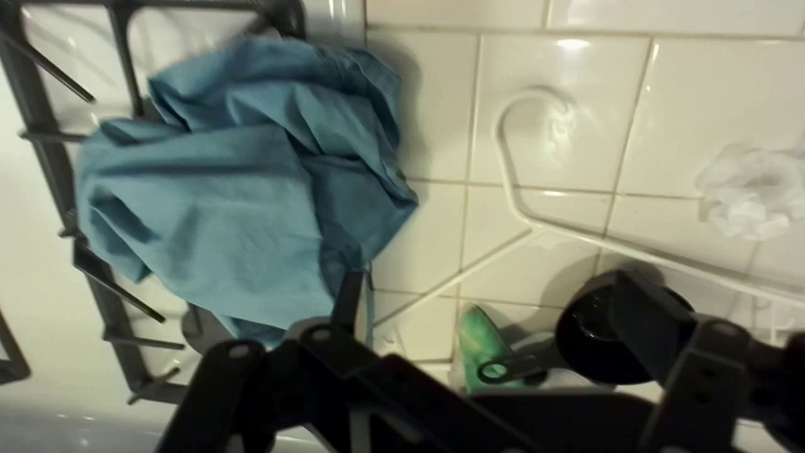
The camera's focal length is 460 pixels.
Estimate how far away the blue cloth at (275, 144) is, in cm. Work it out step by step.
True size ≈ 22.4 cm
Endpoints: (161, 282), (354, 49)
Apparent size = √((354 - 161)² + (282 - 49)²) = 303 px
Distance from the camera = focal length × true size / apparent size = 460 × 22.4 / 303 = 34.0 cm
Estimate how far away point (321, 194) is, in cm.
33.1
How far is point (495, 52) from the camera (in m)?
0.321
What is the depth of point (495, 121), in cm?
33.8
